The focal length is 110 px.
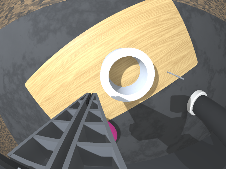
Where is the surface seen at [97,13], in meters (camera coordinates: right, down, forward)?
(-0.035, -0.156, 0.202)

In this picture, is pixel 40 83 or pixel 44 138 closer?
pixel 44 138

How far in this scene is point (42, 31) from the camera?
0.660ft

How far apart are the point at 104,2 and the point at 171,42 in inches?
7.28

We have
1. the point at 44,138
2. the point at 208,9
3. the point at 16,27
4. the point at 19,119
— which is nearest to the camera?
the point at 44,138

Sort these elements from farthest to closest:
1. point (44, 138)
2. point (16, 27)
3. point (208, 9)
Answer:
point (208, 9)
point (16, 27)
point (44, 138)

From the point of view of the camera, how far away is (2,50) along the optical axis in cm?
19.6

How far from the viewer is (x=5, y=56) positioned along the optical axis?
0.669ft

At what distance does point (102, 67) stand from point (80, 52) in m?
0.075

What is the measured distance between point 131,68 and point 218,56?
349mm

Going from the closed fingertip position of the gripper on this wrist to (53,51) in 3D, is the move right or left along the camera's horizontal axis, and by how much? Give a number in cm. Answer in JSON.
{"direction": "left", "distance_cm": 11.0}

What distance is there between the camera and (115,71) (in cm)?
24.6

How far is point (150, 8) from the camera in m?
0.202

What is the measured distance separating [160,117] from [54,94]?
314 millimetres

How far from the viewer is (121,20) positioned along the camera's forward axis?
0.210 m

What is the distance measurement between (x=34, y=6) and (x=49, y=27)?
3.925 feet

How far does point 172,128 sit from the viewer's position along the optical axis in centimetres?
32.7

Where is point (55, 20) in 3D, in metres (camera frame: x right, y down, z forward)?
(-0.133, -0.150, 0.196)

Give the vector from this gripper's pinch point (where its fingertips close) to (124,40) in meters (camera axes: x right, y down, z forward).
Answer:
(0.056, -0.113, 0.077)

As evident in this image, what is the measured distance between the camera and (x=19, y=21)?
0.180 metres

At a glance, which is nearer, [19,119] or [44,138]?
[44,138]

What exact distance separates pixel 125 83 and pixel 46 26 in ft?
0.789

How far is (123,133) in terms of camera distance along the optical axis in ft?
1.017

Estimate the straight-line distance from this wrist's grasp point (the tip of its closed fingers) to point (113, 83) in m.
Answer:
0.114

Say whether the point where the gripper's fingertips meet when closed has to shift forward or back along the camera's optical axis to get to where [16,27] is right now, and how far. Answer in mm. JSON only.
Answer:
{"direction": "forward", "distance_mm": 37}

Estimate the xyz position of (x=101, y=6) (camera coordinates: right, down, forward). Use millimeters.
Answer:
(-27, -172, 197)
